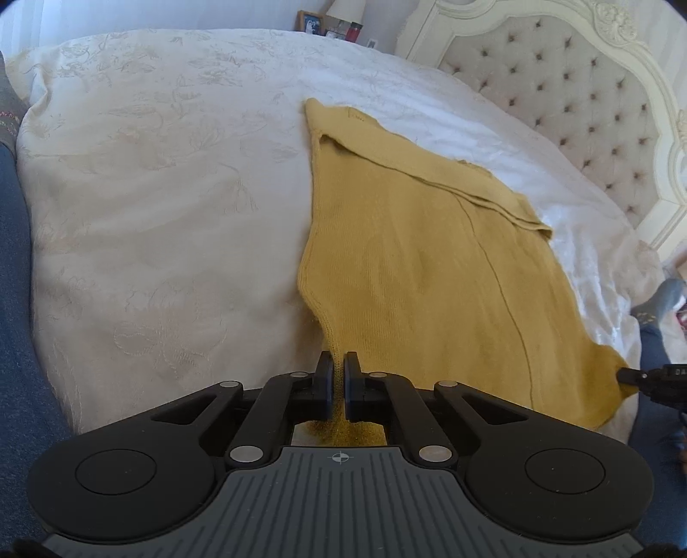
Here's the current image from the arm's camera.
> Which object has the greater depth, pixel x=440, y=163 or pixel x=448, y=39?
Pixel x=448, y=39
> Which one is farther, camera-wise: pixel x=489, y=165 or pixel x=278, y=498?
Pixel x=489, y=165
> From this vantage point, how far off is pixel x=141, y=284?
17.6 cm
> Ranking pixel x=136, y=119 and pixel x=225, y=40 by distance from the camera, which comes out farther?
Pixel x=225, y=40
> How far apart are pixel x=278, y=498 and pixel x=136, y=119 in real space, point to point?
37.9 cm
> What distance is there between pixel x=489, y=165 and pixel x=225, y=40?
65.6 cm
